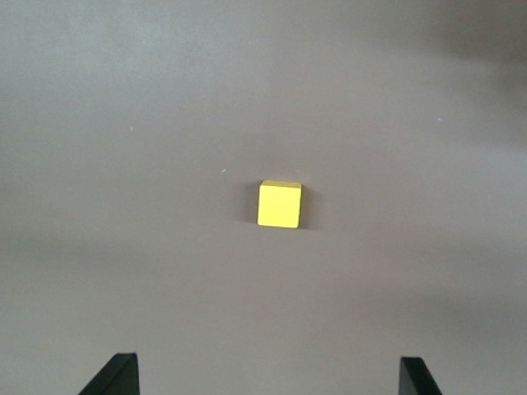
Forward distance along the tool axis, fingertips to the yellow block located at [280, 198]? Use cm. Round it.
38 centimetres
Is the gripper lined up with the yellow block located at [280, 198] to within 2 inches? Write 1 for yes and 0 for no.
1
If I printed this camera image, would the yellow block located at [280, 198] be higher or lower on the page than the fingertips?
higher
